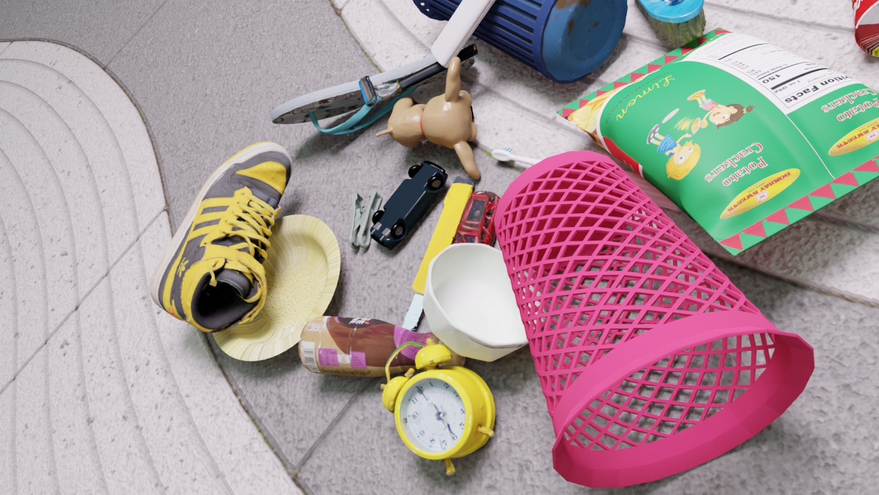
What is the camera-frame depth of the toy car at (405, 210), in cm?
72.0
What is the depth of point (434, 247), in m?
0.674
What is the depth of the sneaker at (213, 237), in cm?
72.2
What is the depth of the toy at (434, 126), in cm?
72.8
